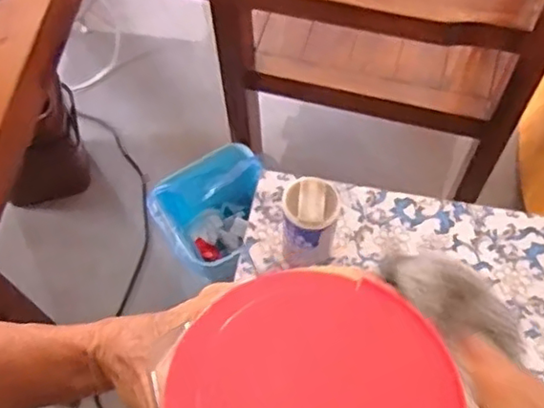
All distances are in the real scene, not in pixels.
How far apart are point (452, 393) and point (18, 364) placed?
9.11 inches

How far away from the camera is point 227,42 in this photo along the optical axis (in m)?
1.02

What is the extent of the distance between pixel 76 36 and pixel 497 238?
1314mm

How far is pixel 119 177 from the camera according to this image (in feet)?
4.96

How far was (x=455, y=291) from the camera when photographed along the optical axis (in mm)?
235

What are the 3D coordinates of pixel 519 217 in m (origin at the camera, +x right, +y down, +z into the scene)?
(0.326, 0.022, 0.821)

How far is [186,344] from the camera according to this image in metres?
0.20

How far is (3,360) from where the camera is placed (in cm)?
31.8

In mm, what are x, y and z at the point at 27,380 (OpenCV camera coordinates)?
(-131, 95, 318)

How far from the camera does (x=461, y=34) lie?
870 mm

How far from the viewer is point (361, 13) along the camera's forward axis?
2.987 feet

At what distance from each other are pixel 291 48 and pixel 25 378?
915 mm

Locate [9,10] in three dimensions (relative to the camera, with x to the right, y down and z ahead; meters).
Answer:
(-0.330, -0.237, 0.804)

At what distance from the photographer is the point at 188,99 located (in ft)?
5.23

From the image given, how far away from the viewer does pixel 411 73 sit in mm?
1109
